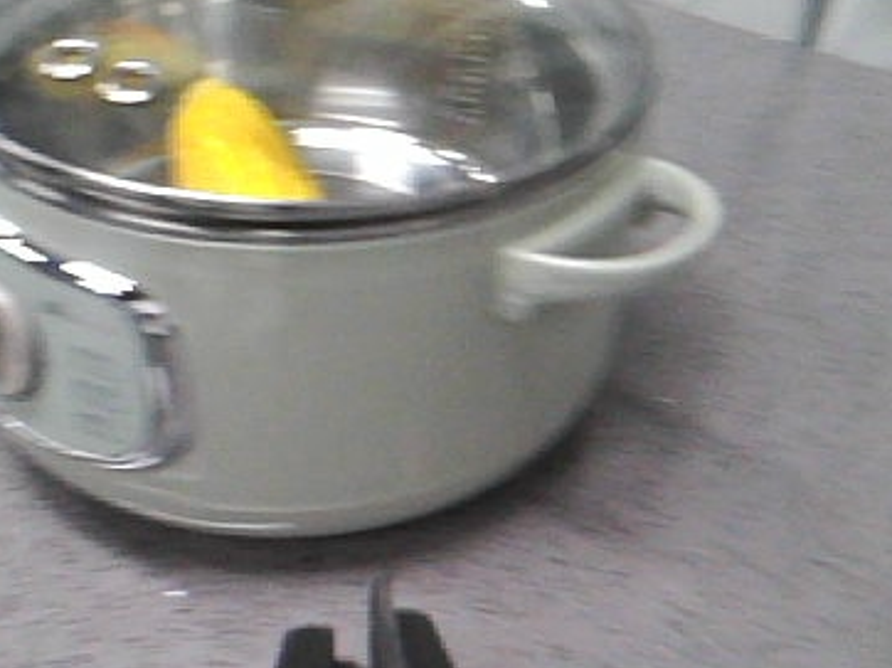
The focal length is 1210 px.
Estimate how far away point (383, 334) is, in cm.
33.9
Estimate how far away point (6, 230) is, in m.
0.35
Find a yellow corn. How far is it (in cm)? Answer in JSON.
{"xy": [235, 139], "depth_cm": 44.3}
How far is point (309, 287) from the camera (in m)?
0.33
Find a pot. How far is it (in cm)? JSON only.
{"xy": [299, 351], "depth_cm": 33.8}
